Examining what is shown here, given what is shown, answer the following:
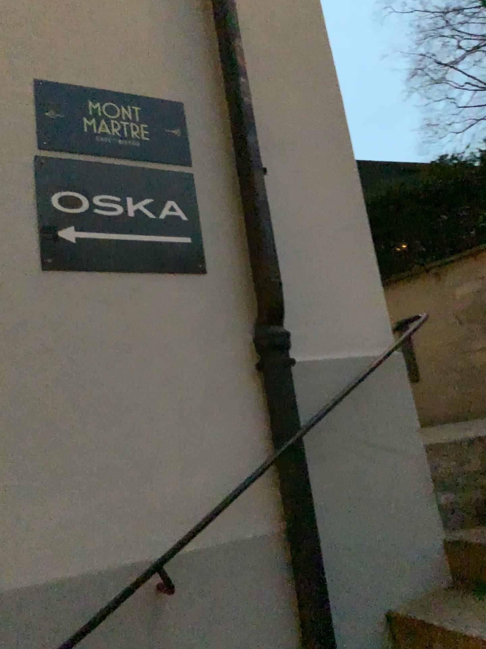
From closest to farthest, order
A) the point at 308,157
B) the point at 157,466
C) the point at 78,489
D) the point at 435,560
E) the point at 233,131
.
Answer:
the point at 78,489 < the point at 157,466 < the point at 435,560 < the point at 233,131 < the point at 308,157

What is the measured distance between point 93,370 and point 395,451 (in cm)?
116

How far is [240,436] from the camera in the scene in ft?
6.08

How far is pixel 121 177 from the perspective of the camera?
1.90 meters

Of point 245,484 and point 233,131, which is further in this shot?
point 233,131

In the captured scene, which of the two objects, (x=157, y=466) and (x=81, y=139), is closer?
(x=157, y=466)

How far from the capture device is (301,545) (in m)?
1.76

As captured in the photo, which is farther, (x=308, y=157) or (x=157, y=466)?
(x=308, y=157)

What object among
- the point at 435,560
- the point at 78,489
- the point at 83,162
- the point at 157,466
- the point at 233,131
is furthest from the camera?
the point at 233,131

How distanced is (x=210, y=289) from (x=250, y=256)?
0.21 meters

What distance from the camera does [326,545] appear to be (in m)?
1.84

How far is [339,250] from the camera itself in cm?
226

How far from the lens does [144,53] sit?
2.11 meters

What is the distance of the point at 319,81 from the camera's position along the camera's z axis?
2488 mm

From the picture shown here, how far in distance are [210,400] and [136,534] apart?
472 mm

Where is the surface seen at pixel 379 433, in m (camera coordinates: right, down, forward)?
(0.52, 0.44, 2.06)

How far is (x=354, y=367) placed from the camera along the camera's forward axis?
6.85ft

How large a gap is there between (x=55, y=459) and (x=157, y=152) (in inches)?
44.3

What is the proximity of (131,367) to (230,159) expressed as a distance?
93 cm

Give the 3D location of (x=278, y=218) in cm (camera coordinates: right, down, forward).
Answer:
(15, -40, 217)

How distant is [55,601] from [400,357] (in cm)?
148

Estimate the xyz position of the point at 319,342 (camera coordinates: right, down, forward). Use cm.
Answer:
(30, 9, 208)

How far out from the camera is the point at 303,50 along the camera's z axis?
8.25 ft
